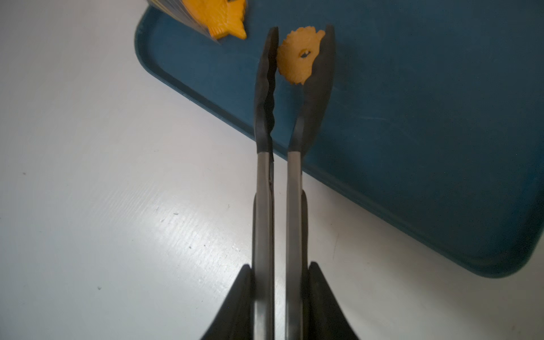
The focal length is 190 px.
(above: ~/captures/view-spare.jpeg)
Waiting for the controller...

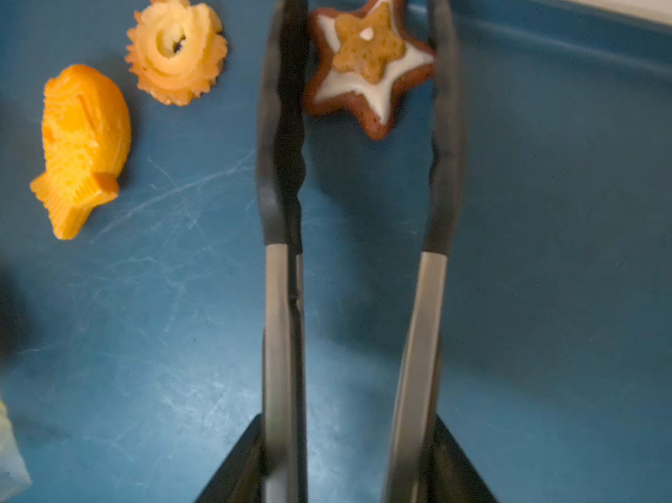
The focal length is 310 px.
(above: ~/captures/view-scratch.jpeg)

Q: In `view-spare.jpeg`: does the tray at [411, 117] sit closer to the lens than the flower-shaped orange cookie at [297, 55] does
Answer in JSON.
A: {"answer": false}
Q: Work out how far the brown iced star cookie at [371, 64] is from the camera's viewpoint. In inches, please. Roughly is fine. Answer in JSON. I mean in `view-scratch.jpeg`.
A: {"answer_in": 4}
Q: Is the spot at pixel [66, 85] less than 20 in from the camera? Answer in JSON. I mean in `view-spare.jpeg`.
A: {"answer": true}
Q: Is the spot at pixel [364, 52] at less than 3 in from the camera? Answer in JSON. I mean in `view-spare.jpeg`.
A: {"answer": false}
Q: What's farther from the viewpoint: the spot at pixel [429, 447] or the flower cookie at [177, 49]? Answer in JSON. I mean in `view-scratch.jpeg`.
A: {"answer": "flower cookie at [177, 49]"}
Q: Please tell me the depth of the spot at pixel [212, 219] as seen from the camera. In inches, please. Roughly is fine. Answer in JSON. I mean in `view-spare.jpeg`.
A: {"answer_in": 7}
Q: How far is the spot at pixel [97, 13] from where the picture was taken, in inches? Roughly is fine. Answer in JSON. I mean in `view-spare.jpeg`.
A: {"answer_in": 8}
